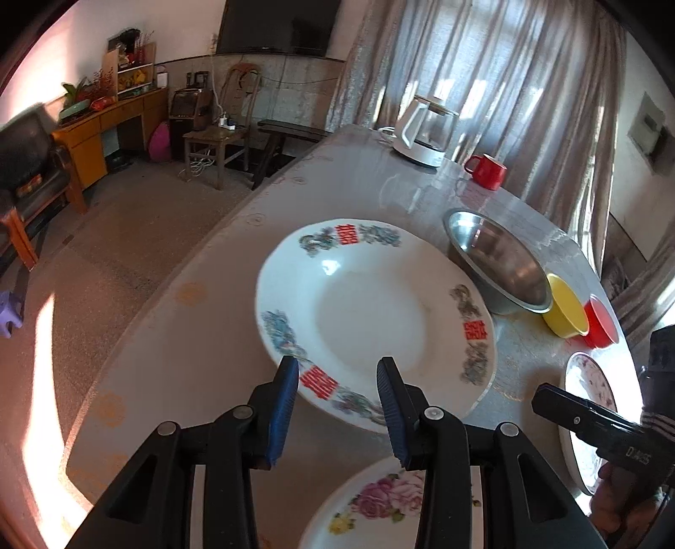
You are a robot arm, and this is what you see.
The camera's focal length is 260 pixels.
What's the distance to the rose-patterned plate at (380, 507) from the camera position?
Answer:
11.1 cm
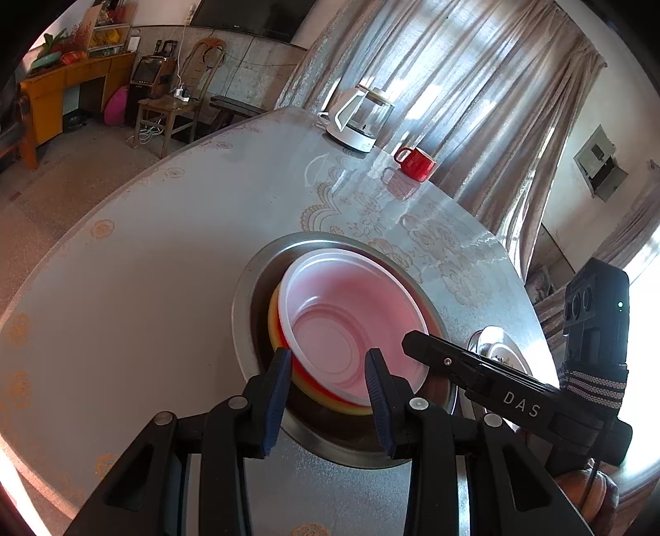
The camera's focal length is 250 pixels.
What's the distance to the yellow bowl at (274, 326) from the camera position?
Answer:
13.3 cm
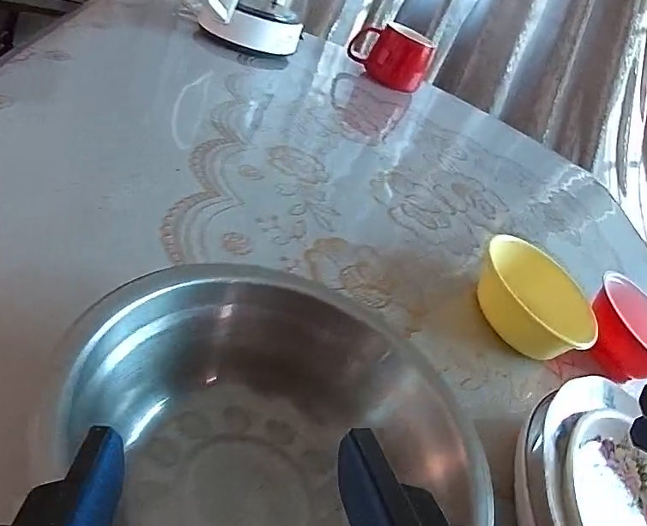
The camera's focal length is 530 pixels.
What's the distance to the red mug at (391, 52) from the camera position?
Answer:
72.3 cm
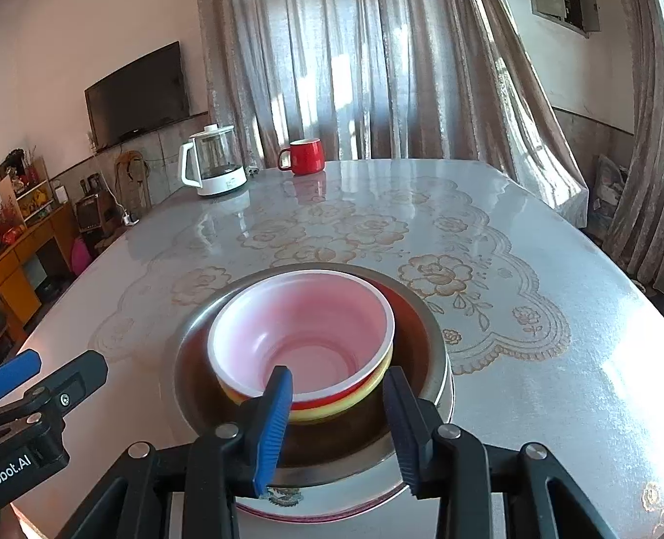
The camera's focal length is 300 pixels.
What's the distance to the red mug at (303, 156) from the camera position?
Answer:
73.2 cm
